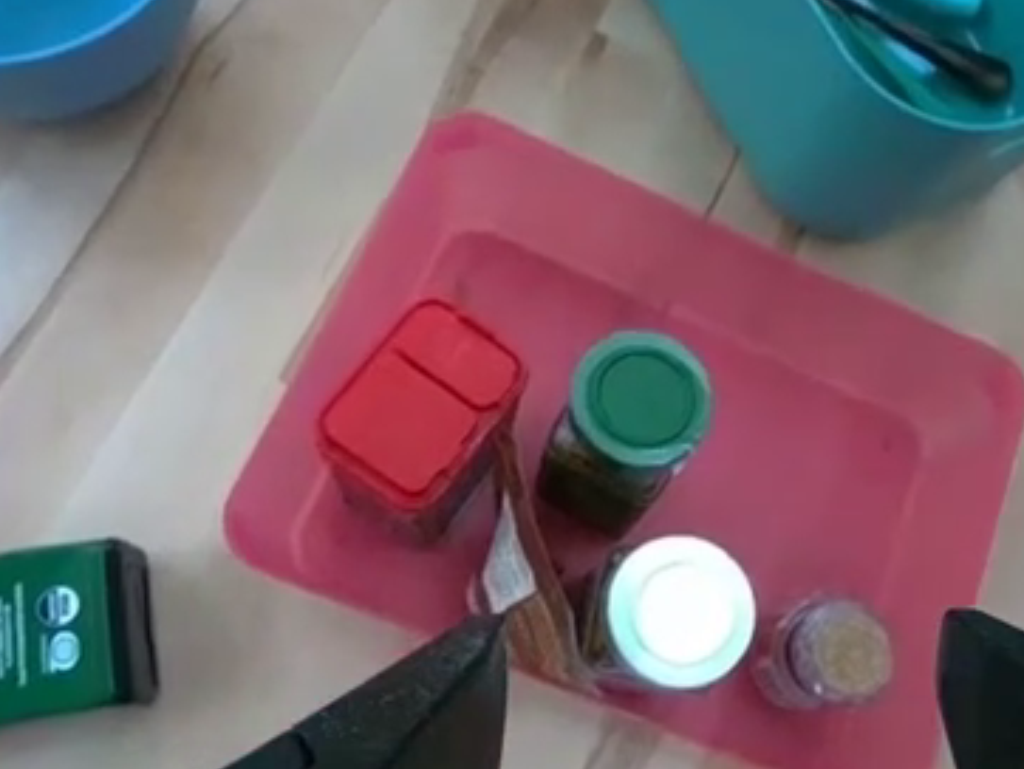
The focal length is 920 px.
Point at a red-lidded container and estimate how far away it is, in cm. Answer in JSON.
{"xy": [414, 419], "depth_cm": 29.1}
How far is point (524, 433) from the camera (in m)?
0.382
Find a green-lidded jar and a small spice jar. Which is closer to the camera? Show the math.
Green-lidded jar: pixel (626, 436), depth ≈ 27.7 cm
Small spice jar: pixel (827, 662), depth ≈ 32.6 cm
Comparison: 27.7 < 32.6
Closer to the camera: green-lidded jar
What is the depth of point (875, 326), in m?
0.374
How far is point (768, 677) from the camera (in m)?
0.359
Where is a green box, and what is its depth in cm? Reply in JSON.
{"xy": [4, 637], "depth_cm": 29.9}
